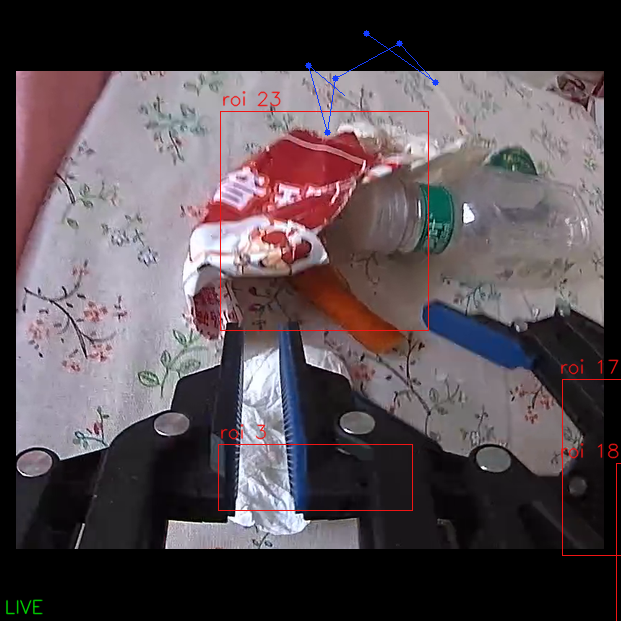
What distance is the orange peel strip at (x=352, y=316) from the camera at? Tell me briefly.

About 21.2 centimeters from the camera.

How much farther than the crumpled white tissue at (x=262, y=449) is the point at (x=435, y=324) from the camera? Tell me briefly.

5.3 centimeters, approximately.

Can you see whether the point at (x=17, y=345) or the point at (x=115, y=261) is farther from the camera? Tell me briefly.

The point at (x=115, y=261), by depth.

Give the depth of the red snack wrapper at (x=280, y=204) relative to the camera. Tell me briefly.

Somewhere near 18.8 centimeters.

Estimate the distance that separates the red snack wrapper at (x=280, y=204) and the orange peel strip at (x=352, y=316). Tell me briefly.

Best guess: 6.3 centimeters.

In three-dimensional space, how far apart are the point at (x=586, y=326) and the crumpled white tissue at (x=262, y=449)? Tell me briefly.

About 15.1 centimeters, straight-line.

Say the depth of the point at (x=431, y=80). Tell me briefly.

Maybe 34.8 centimeters.

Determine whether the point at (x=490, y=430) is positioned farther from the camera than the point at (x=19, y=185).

Yes

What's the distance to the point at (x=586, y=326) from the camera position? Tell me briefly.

I'd estimate 17.9 centimeters.

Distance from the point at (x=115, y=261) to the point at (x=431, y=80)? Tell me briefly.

Close to 31.0 centimeters.

